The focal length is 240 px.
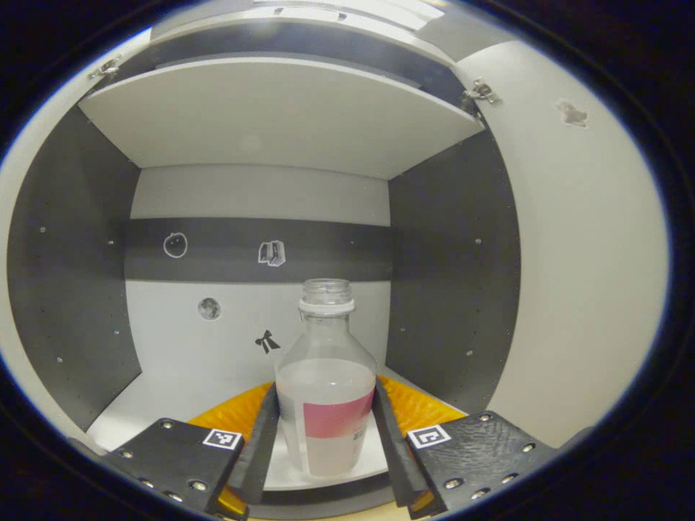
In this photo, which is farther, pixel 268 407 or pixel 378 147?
pixel 378 147

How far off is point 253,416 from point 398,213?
42.4cm

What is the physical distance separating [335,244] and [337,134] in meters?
0.21

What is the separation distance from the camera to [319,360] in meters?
0.12

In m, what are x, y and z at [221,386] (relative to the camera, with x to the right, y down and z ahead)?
(-0.225, 0.266, 0.321)

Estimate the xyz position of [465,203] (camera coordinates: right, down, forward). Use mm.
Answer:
(172, -92, 296)

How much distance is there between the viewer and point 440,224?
0.34 meters

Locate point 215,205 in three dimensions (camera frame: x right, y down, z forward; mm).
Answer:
(-208, -103, 317)

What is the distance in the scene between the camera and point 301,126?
9.90 inches

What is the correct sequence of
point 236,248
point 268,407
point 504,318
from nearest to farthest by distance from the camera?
1. point 268,407
2. point 504,318
3. point 236,248

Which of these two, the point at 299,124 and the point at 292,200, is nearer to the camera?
the point at 299,124

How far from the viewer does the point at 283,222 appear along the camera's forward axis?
36.4 cm

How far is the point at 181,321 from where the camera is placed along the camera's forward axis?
0.30 m

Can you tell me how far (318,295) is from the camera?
0.429ft

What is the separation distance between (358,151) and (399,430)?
382 millimetres

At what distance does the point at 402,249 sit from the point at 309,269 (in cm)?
17.9

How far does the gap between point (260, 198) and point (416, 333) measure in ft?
1.25

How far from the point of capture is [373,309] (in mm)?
446

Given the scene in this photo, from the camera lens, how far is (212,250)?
0.32 metres

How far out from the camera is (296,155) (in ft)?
1.09

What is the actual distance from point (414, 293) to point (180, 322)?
1.343 ft

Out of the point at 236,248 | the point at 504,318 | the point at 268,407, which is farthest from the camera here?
the point at 236,248

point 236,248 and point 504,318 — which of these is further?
point 236,248
